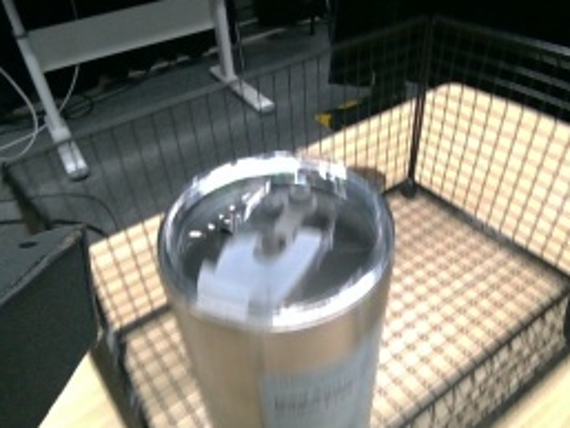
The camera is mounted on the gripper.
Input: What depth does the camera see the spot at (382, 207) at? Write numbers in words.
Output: Seven inches
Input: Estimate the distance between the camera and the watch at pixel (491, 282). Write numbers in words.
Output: Not visible
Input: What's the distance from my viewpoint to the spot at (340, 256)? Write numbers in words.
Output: Six inches
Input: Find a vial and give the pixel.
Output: Can't see any vial
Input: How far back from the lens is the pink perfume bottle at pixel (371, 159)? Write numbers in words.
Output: Not visible
